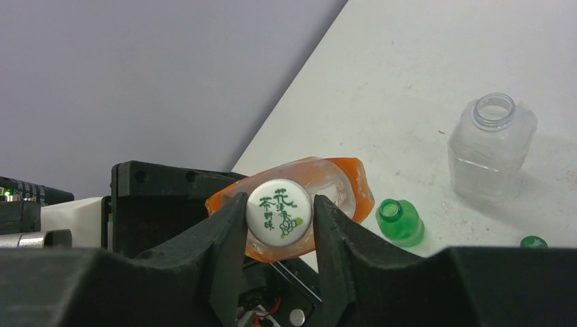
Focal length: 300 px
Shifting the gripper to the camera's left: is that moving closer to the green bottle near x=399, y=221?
no
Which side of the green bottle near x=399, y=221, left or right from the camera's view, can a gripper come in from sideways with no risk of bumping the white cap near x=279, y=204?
right
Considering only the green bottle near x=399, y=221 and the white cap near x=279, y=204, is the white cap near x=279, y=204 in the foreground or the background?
the foreground
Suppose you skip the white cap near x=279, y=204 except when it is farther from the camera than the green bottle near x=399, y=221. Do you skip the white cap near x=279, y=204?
yes
